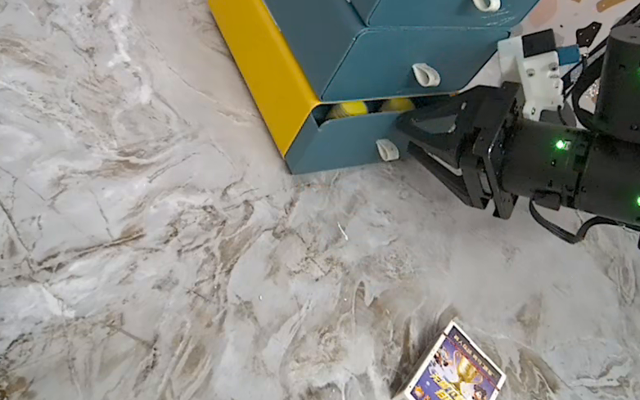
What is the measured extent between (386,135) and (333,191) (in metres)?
0.07

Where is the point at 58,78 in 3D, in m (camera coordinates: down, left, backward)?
(-0.094, 0.217, -0.434)

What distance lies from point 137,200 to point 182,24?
20.7 centimetres

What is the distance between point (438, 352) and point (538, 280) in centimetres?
19.1

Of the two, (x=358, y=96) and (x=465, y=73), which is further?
(x=465, y=73)

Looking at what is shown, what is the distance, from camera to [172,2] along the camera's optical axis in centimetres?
54.7

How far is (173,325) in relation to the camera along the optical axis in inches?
14.63

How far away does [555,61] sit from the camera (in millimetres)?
464

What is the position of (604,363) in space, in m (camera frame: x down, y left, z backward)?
(0.147, -0.270, -0.559)

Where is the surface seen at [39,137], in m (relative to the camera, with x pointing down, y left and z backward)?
(-0.045, 0.213, -0.397)

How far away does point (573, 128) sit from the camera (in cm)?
42.7

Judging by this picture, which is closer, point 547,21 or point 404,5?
point 404,5

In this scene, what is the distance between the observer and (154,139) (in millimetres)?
446

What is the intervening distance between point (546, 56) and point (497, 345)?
23.5cm

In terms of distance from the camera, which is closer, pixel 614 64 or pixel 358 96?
pixel 614 64

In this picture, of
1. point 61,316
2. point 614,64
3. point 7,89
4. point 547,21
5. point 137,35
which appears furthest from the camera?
point 547,21

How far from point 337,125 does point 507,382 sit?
251 mm

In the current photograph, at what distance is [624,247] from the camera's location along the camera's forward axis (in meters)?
0.69

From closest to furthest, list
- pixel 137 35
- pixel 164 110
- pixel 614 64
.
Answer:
pixel 614 64
pixel 164 110
pixel 137 35

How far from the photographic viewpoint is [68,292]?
1.143 ft

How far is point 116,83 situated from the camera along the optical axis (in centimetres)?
45.9

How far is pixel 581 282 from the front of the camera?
0.61m

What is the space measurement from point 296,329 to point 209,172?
0.14 metres
